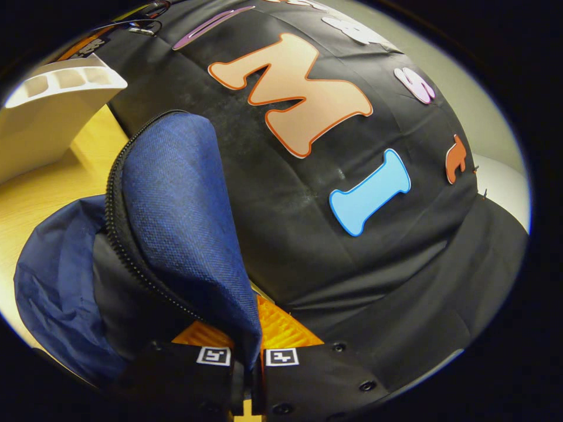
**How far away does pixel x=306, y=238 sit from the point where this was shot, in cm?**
49.6 cm

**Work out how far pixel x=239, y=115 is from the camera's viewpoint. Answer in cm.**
39.0 cm

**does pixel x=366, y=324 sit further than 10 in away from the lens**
Yes

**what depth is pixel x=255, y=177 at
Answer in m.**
0.437 m

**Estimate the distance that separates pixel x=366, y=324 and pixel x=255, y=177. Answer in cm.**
79.2 cm

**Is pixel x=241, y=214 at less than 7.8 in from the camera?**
No

